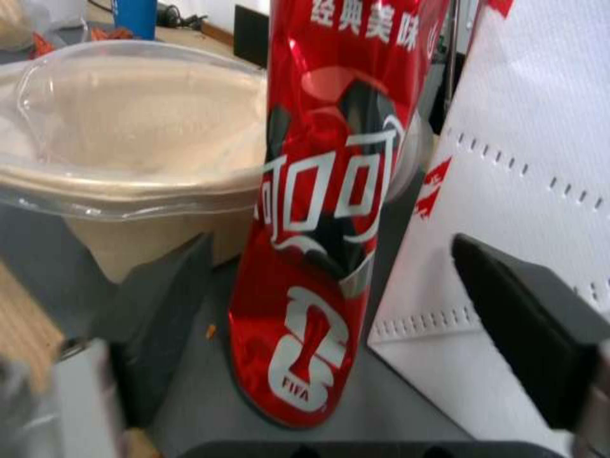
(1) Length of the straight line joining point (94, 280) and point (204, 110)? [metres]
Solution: 0.106 metres.
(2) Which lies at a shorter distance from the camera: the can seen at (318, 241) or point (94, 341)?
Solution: Point (94, 341).
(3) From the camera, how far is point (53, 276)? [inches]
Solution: 6.2 inches.
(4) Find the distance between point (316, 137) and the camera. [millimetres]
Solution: 87 millimetres.
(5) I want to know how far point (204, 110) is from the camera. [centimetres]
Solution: 21.3 centimetres.
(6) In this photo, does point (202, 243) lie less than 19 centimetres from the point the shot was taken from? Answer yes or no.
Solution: Yes.
